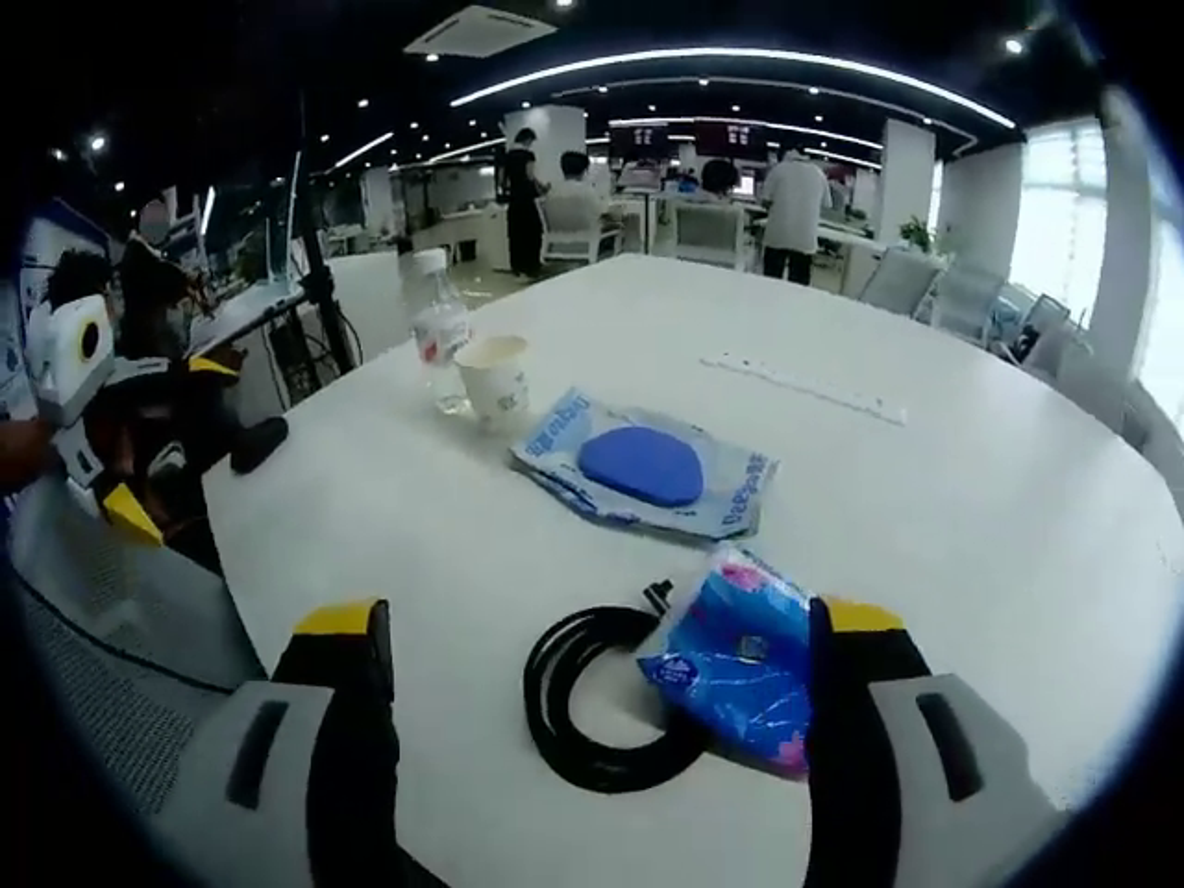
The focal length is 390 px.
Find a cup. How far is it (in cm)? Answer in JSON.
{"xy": [491, 361], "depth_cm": 34.0}
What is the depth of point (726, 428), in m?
0.386
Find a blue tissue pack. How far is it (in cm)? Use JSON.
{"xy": [726, 657], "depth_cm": 16.8}
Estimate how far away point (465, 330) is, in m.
0.380
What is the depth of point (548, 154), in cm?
458.8
